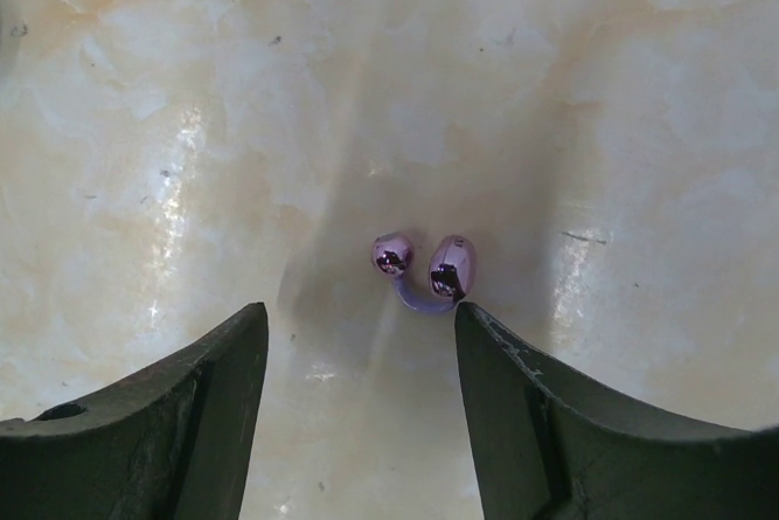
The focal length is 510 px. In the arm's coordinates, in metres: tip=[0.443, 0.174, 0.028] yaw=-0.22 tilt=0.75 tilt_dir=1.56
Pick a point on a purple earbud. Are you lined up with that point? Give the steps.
Purple earbud: pixel (452, 262)
Where the gripper would land if it went straight down: (367, 305)
Offset right in the image: about 0.026 m
Offset up in the image: about 0.017 m
Image right, in the arm's axes = (cos(yaw), sin(yaw)) = (cos(-0.22), sin(-0.22)) = (0.976, -0.218)
Image up, in the arm's axes = (-sin(yaw), cos(yaw)) = (0.218, 0.976)
Move = offset right * image right + offset up * image up = 0.026 * (0.976, -0.218) + 0.017 * (0.218, 0.976) = (0.029, 0.011) m
Target = tip + move = (0.443, 0.174) + (0.029, 0.011) = (0.472, 0.185) m
Distance to move = sqrt(0.029^2 + 0.011^2) = 0.031 m
Lined up (within 0.02 m)? 0.031 >= 0.02, so no
